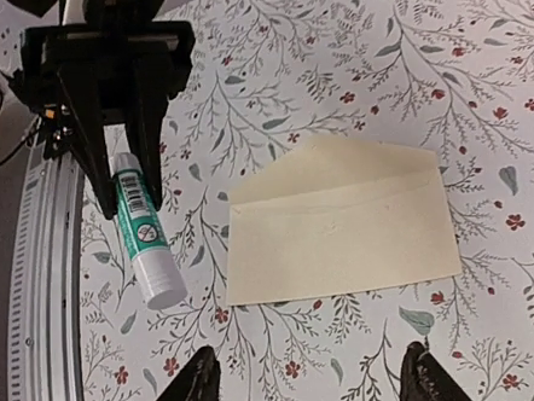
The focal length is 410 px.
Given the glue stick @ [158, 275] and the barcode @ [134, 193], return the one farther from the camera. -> the barcode
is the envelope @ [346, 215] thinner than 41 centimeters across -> yep
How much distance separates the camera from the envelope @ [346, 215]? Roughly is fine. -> 39 centimeters
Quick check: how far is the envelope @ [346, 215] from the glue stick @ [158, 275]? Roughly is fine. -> 25 centimeters
